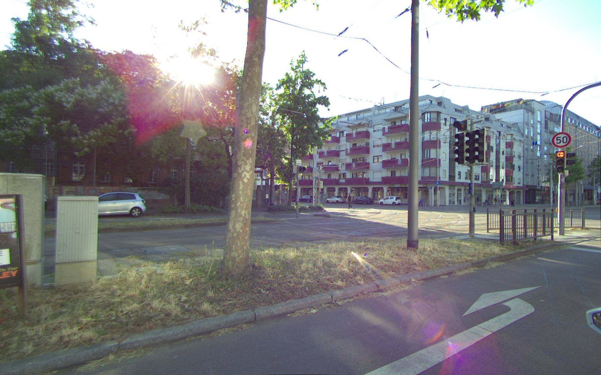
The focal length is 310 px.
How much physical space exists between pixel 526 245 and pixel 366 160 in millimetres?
50392

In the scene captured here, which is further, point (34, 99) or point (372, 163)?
point (372, 163)

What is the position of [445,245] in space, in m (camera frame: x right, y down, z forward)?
(3.51, 1.32, 7.57)

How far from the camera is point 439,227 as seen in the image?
46.0ft

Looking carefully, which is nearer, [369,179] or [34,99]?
[34,99]

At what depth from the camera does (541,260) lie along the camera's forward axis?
22.7ft

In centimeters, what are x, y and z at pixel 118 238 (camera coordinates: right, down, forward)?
(-587, 150, 979)

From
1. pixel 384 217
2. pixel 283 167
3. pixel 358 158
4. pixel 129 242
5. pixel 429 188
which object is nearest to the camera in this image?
pixel 129 242

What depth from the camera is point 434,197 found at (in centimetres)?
5348

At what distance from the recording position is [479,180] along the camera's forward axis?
56.4 m

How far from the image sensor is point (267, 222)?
15.2 m

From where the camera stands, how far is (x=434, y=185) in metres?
53.5

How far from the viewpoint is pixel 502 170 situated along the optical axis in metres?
65.0

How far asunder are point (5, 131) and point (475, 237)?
25570 mm

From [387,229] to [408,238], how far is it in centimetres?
591

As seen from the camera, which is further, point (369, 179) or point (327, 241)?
point (369, 179)

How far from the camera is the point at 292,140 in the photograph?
1100 inches

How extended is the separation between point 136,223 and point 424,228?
12.1 m

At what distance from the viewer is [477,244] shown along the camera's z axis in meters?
7.90

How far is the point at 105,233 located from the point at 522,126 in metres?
85.7

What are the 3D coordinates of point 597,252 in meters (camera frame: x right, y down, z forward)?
(7.53, 1.54, 7.87)

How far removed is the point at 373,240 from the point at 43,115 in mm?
23133

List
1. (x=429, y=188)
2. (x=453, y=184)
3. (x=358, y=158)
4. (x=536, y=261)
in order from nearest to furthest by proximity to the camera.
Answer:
(x=536, y=261)
(x=429, y=188)
(x=453, y=184)
(x=358, y=158)
